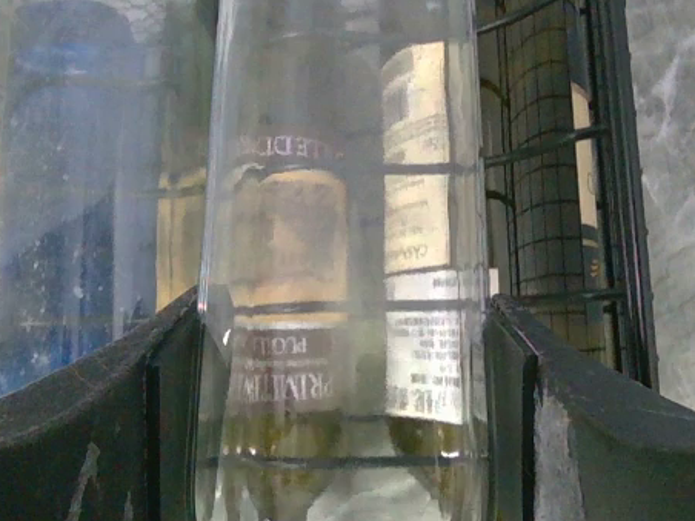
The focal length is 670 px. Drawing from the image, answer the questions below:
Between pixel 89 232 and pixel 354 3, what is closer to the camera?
pixel 354 3

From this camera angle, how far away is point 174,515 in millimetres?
109

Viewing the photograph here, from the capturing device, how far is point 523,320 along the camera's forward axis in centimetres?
12.0

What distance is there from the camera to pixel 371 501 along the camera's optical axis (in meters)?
0.120

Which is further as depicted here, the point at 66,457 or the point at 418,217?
the point at 418,217

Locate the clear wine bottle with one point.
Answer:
[342,165]

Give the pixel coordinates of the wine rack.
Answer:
[597,89]

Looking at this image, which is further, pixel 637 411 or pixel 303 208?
pixel 303 208

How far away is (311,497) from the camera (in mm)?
120

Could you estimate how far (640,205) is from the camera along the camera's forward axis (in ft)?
0.510

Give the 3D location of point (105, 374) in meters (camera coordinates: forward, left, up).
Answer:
(0.098, 0.034, -0.016)

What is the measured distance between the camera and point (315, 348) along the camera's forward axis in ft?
0.412

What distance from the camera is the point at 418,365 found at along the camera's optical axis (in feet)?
0.415

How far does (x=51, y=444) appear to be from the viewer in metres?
0.071

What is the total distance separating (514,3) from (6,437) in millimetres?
206

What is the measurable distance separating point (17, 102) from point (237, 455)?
0.116m

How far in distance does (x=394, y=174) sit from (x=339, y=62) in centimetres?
2.7

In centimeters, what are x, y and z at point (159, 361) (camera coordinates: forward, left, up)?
(10.3, 2.8, -1.5)

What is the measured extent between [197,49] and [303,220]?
9.6cm
